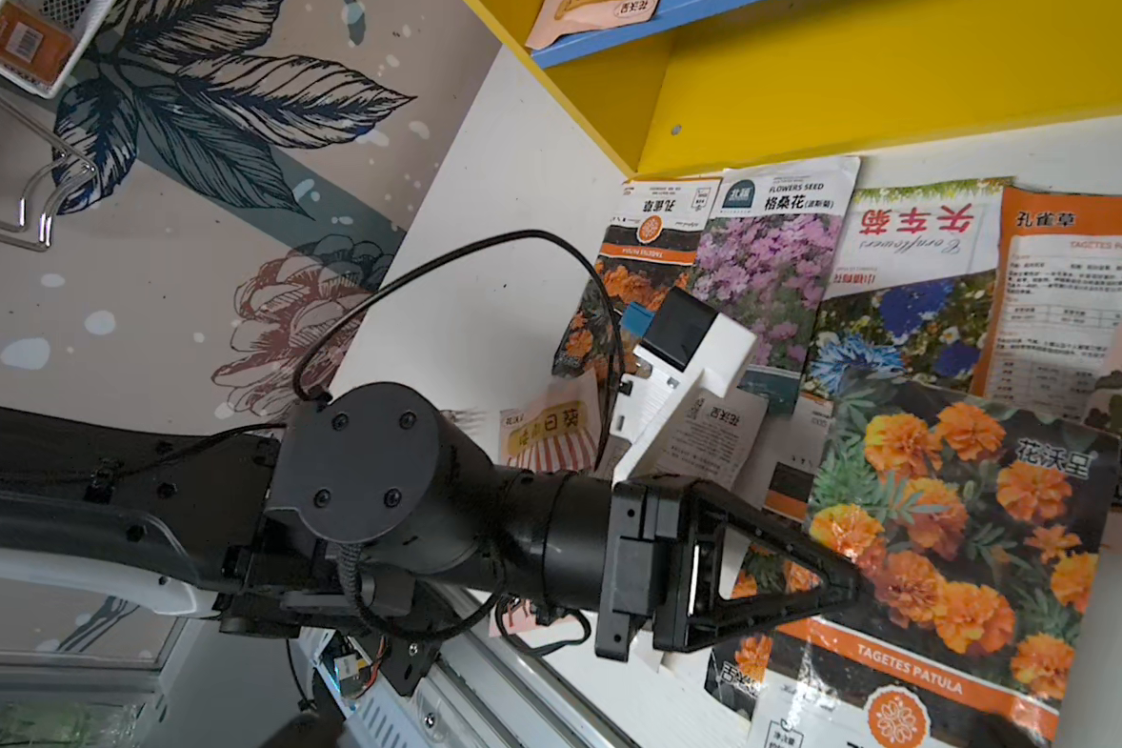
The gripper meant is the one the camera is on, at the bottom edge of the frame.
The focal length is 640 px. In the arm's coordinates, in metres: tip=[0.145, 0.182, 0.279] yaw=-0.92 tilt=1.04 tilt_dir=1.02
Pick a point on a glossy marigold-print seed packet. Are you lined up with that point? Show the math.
Glossy marigold-print seed packet: at (960, 529)
Where the gripper would land if lowered straight down: (954, 738)
Gap right in the picture ≈ 0.028 m
Gap up in the picture ≈ 0.073 m
Picture right, in the arm's axes = (cos(yaw), sin(yaw)) = (cos(-0.92), sin(-0.92)) = (0.606, -0.796)
Picture up, in the arm's axes = (-sin(yaw), cos(yaw)) = (0.796, 0.606)
Move = gap right × picture right + gap up × picture up = 0.028 × (0.606, -0.796) + 0.073 × (0.796, 0.606) = (0.075, 0.022) m
New position = tip + move = (0.145, 0.182) + (0.075, 0.022) = (0.220, 0.204) m
Length of the move = √(0.075² + 0.022²) = 0.078 m
Lined up (within 0.02 m)? 0.078 ≥ 0.02, so no
